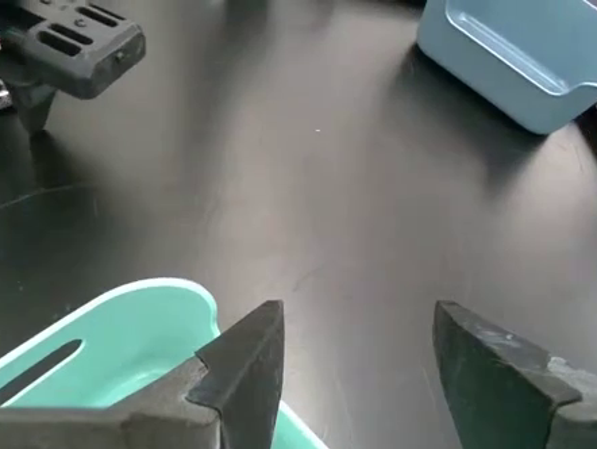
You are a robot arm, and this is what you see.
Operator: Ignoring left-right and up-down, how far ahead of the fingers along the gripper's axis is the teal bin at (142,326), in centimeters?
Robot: 8.4 cm
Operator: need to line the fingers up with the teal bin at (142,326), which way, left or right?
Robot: Left
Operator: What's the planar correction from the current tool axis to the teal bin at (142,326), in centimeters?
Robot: 9.1 cm to the left / 5.2 cm down
